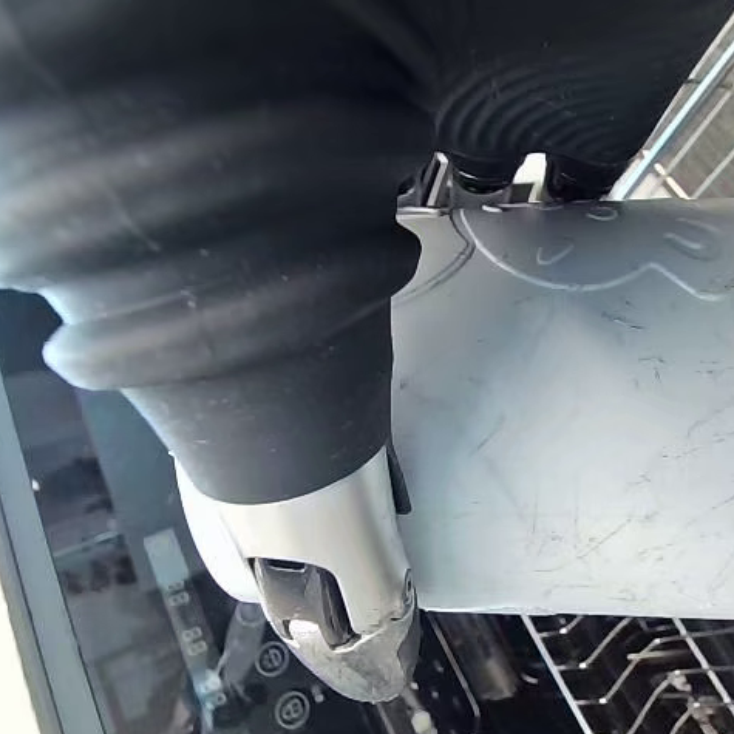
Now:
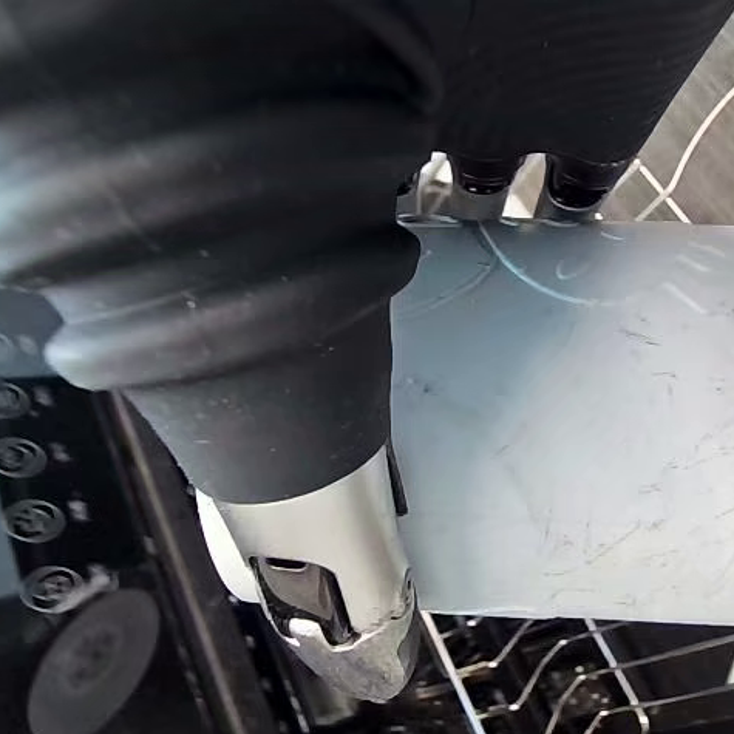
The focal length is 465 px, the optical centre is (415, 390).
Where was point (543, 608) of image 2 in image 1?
moved
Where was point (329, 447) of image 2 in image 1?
on the gripper
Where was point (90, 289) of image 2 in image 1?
on the gripper
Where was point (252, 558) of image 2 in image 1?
on the gripper
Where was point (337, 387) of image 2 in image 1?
on the gripper
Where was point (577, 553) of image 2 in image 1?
moved
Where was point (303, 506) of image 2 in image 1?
moved
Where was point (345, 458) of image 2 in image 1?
on the gripper
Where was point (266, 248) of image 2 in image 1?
on the gripper
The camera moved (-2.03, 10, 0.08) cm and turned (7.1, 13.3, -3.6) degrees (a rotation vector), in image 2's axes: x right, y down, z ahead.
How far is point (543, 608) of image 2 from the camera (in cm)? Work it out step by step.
Same point in image 1: it moved, so can't triangulate
Depth ≈ 8.6 cm
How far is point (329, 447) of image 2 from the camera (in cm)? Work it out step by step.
Same point in image 1: it moves with the camera, so can't triangulate
Depth ≈ 6.4 cm
